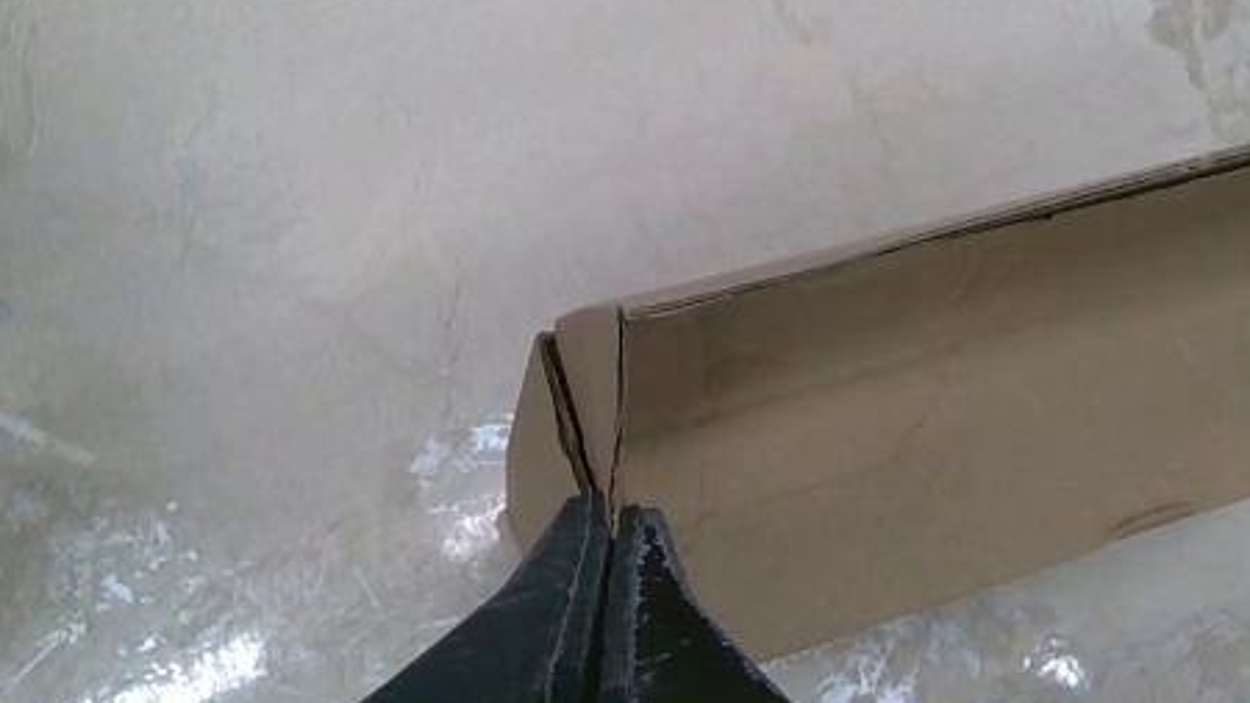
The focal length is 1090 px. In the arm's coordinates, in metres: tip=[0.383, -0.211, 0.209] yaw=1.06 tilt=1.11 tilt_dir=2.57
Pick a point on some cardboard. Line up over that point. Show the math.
Cardboard: pixel (873, 429)
Going straight down, the gripper lands at: (555, 592)
Error right in the image ≈ 0.047 m
Error up in the image ≈ 0.021 m
Image right, in the arm's axes = (cos(yaw), sin(yaw)) = (cos(1.06), sin(1.06)) = (0.489, 0.872)
Image up, in the arm's axes = (-sin(yaw), cos(yaw)) = (-0.872, 0.489)
Move = error right × image right + error up × image up = 0.047 × (0.489, 0.872) + 0.021 × (-0.872, 0.489) = (0.005, 0.051) m
Target = tip + move = (0.383, -0.211) + (0.005, 0.051) = (0.388, -0.160) m
Distance to move = √(0.005² + 0.051²) = 0.051 m
Already lined up (within 0.02 m)? 0.051 ≥ 0.02, so no
